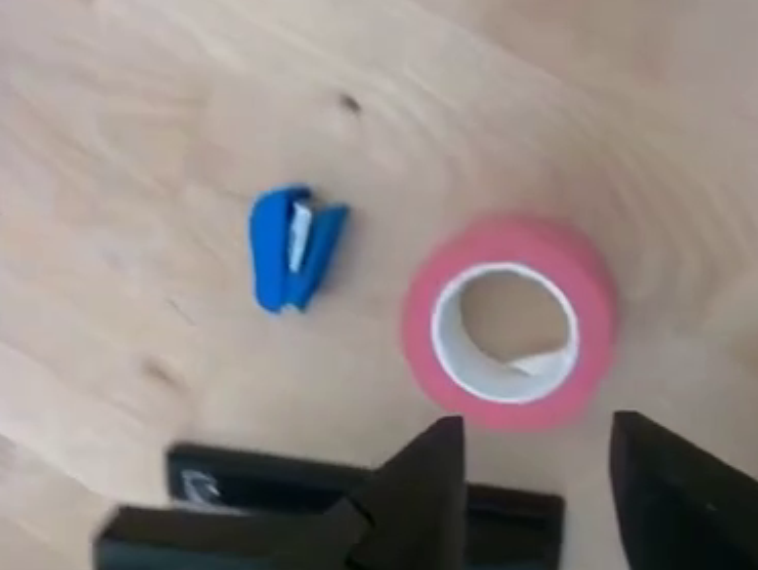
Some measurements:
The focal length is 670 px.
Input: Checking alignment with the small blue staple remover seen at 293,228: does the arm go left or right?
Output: Left.
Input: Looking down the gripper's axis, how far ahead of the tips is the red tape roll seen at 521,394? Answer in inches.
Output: 3.2 inches.
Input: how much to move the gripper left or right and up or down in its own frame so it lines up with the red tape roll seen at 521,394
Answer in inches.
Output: Right: 0.1 inches; down: 1.3 inches.
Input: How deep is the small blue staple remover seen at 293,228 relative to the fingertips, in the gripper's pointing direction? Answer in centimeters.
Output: 10.6 centimeters.
